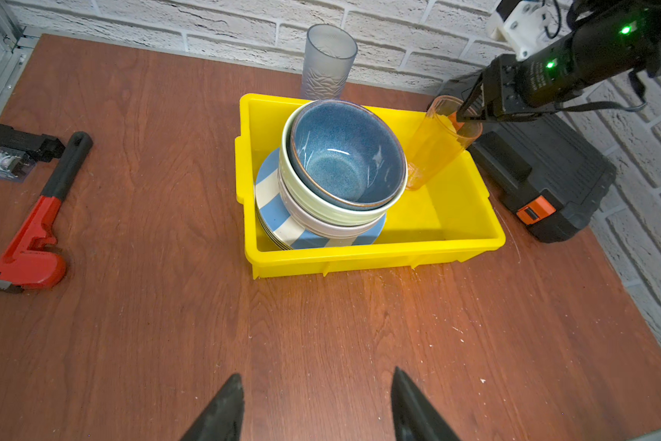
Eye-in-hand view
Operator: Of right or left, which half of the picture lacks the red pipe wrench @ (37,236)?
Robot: Right
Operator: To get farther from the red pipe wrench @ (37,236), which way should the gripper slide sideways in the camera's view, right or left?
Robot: Right
